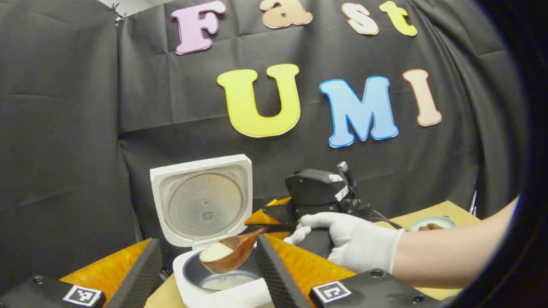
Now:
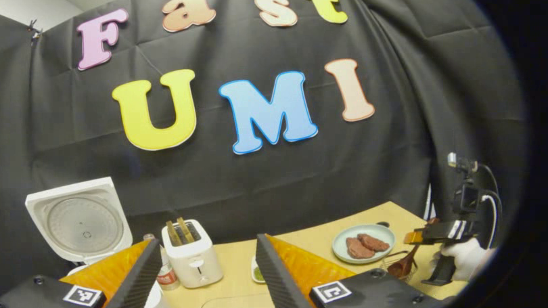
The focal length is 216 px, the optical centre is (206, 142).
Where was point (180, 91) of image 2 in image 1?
[286, 83]
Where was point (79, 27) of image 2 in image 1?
[173, 13]
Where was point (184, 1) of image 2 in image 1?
[279, 0]
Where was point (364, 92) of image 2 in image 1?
[434, 101]
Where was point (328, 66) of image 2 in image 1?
[406, 74]
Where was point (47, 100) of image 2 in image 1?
[139, 81]
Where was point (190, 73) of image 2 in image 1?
[295, 68]
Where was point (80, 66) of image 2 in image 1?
[178, 51]
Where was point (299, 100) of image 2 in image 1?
[385, 102]
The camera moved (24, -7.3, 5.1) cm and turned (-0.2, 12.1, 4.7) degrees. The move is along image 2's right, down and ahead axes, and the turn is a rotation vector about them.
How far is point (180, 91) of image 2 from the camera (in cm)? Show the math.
Same point in image 1: (286, 83)
Lens distortion: too large to triangulate
Depth by eye ≈ 86.6 cm
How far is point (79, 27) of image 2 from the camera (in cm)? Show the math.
Same point in image 1: (173, 13)
Lens distortion: too large to triangulate
Depth by eye ≈ 87.0 cm
